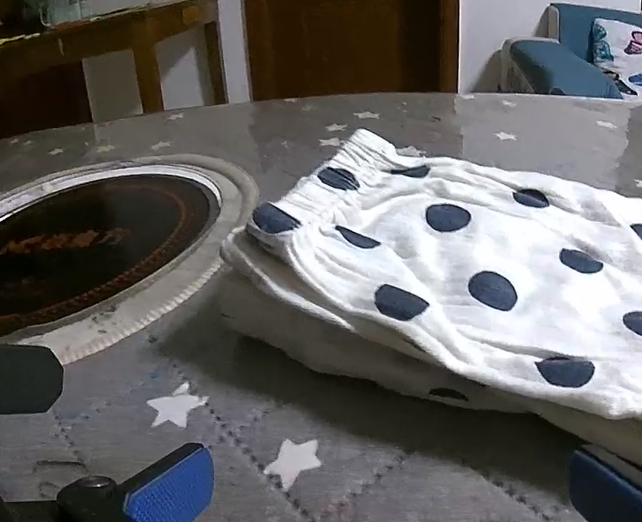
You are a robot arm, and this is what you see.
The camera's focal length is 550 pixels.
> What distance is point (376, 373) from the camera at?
around 19.9 centimeters
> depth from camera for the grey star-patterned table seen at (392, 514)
around 15.8 centimeters
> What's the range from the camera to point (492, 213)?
around 24.7 centimeters
